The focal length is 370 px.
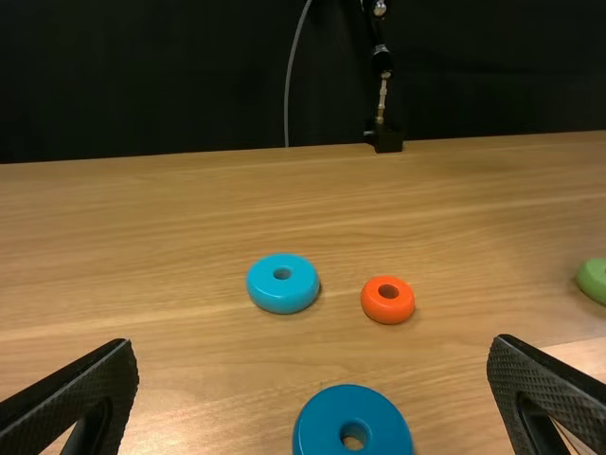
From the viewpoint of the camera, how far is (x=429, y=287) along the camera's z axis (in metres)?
0.33

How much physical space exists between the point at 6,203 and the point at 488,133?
85.0 centimetres

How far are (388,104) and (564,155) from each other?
0.32 m

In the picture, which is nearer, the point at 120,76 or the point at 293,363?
the point at 293,363

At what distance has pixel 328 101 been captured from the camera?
67.7cm

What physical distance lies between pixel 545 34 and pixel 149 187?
0.77 meters

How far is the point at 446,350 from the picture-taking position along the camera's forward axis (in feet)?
0.90

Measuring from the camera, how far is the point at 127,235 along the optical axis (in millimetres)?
390

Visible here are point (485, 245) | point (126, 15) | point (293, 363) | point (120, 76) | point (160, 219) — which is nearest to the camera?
point (293, 363)

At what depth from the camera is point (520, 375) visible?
7.0cm

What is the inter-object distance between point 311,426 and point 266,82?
22.54 inches

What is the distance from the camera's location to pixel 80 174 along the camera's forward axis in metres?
0.51

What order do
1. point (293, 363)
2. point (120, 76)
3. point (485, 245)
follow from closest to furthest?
point (293, 363), point (485, 245), point (120, 76)

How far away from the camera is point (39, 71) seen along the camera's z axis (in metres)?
0.56

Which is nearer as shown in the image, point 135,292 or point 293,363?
point 293,363

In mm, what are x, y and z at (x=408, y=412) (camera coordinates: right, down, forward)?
(64, 118, 232)

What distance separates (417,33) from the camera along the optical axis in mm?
670

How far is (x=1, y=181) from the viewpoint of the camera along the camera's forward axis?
0.49m

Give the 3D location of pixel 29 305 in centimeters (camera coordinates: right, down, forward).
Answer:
(-22.8, 6.6, 30.2)

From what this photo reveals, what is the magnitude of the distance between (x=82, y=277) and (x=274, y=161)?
1.016 feet

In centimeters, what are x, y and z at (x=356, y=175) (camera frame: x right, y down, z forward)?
(7.1, -7.0, 52.3)

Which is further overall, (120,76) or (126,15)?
(120,76)

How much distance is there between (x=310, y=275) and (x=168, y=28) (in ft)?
1.59
